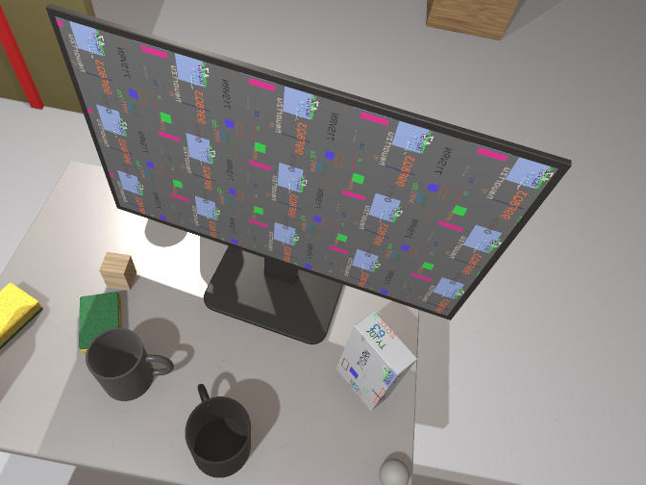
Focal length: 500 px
Of the ball at pixel 394,472 and the block at pixel 118,270, the lower depth value goes to the ball.
The range from the camera to the sponge at pixel 98,317 is 0.78 meters.
The camera's distance to the surface at 577,244 comes out to 1.87 meters.
The difference in camera distance, the surface at 456,419 minus the surface at 358,172, is 0.86 meters.
